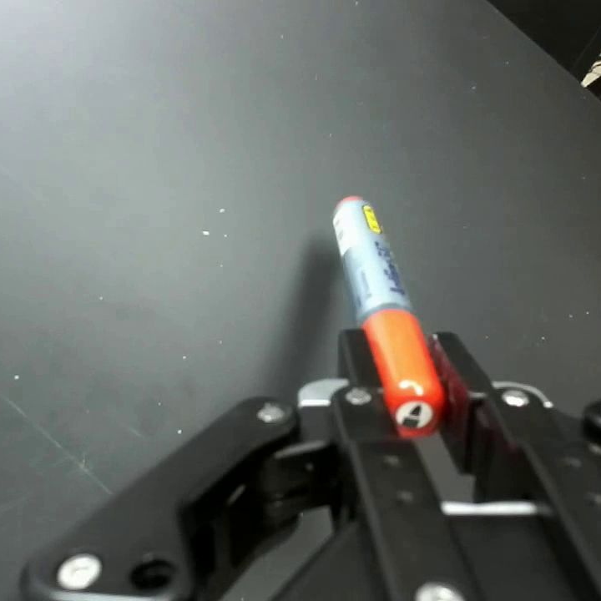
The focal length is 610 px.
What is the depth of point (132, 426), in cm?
24.3
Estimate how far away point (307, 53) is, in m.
0.300
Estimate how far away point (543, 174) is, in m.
0.329
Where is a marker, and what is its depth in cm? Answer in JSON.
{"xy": [413, 393], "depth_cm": 14.6}
